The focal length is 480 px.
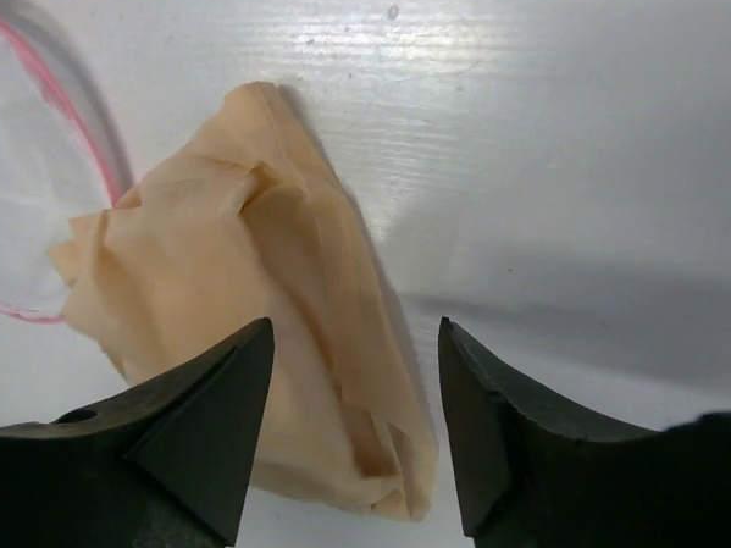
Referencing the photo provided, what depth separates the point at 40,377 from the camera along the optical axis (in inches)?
11.91

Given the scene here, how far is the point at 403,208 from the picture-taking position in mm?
177

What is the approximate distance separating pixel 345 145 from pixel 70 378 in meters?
0.234

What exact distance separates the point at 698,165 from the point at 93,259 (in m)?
0.209

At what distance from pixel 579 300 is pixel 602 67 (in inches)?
2.92

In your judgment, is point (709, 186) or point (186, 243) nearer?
point (709, 186)

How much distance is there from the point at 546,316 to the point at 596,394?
34 mm

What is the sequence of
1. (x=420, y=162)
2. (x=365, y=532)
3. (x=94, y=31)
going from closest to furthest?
(x=420, y=162) → (x=94, y=31) → (x=365, y=532)

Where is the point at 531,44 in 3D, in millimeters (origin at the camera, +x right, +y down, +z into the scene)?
(51, -70, 145)

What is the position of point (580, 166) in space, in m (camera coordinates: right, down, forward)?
(0.068, -0.034, 0.150)

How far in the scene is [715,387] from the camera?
15.5 cm

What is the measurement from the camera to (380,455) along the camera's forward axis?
0.660 ft

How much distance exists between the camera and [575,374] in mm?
171

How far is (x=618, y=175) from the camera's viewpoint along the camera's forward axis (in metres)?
0.147

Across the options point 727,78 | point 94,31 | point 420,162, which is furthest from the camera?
point 94,31

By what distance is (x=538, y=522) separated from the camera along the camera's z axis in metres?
0.063

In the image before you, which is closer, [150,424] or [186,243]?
[150,424]

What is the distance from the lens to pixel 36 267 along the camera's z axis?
248 mm

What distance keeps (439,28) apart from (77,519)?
0.156 m

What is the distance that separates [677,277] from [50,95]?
0.837 feet

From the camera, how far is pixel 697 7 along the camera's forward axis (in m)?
0.128

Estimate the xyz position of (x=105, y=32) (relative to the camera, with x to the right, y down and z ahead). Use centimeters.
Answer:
(-11.1, -10.3, 20.3)
